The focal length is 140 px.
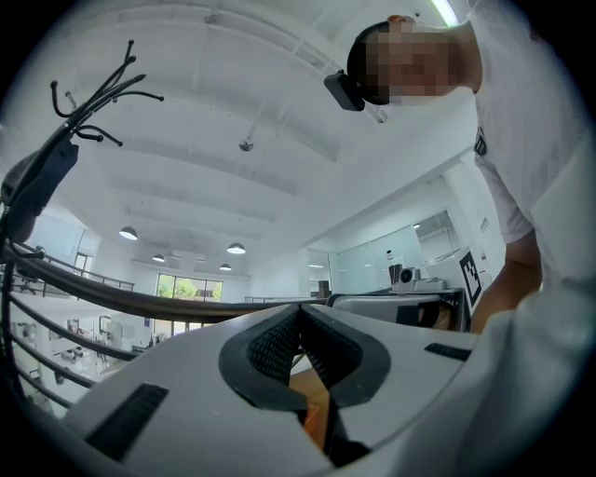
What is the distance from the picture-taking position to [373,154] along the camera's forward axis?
2223mm

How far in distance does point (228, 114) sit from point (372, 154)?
267.9 cm

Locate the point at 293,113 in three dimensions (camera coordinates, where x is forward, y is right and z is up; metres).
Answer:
(2.082, -0.095, 2.305)

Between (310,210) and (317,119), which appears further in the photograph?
(310,210)

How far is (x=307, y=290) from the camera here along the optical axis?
4155 millimetres

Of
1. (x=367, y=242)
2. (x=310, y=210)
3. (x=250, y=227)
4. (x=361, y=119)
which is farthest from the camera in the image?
(x=250, y=227)

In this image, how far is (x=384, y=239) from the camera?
3972mm

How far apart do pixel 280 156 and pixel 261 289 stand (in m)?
5.520

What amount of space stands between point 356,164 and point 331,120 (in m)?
1.000

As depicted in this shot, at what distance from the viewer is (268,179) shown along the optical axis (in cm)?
362.2

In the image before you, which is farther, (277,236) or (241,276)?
(241,276)

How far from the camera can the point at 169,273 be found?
531.9cm

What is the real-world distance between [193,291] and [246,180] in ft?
19.846

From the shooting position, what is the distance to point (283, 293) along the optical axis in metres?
4.735

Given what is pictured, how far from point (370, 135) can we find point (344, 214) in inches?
68.35

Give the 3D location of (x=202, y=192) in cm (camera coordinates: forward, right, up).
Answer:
(362.6, -288.0, 138.3)

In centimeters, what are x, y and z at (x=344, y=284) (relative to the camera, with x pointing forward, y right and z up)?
(484.8, 163.6, -167.4)

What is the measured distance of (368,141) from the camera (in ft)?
7.611

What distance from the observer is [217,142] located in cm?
243.4

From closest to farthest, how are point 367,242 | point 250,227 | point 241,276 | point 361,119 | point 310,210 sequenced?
point 361,119 < point 310,210 < point 367,242 < point 250,227 < point 241,276

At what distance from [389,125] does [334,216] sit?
6.987ft

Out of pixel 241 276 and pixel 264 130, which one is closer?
pixel 264 130

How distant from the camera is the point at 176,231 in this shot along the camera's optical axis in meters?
4.752
